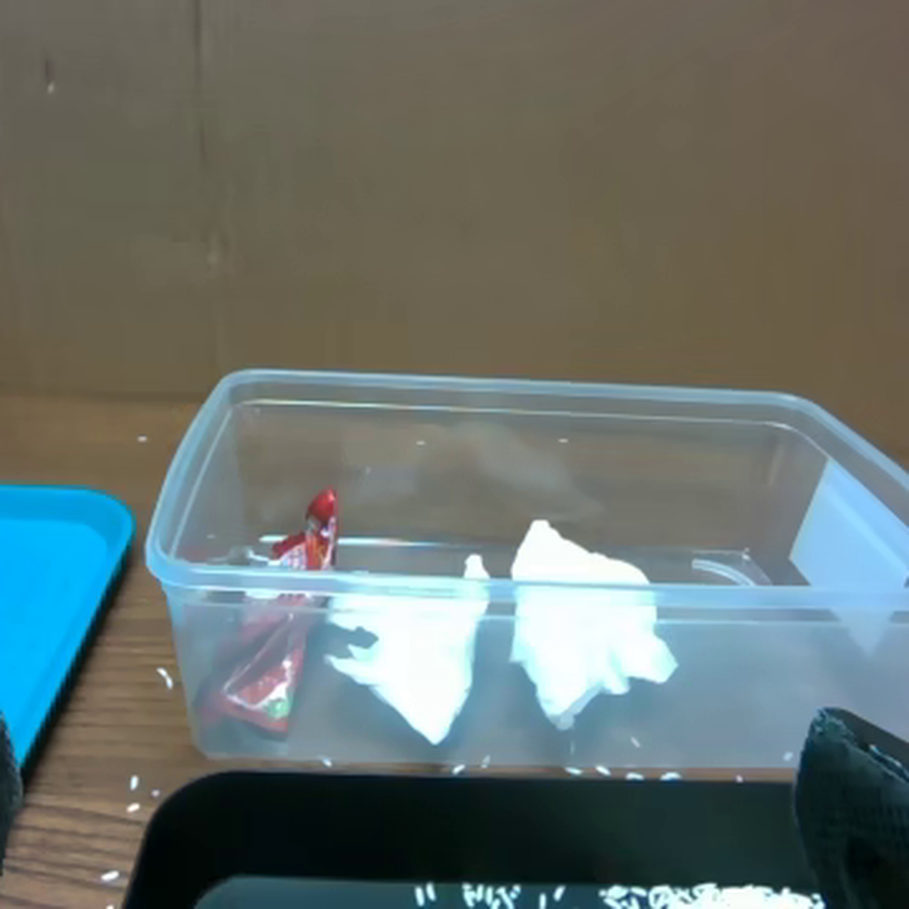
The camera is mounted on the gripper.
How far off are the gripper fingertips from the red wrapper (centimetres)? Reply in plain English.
21.9 centimeters in a straight line.
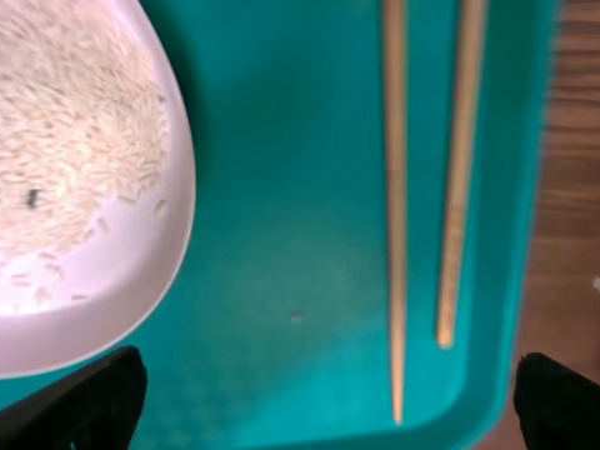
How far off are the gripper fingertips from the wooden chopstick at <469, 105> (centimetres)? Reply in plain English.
10.5 centimeters in a straight line.
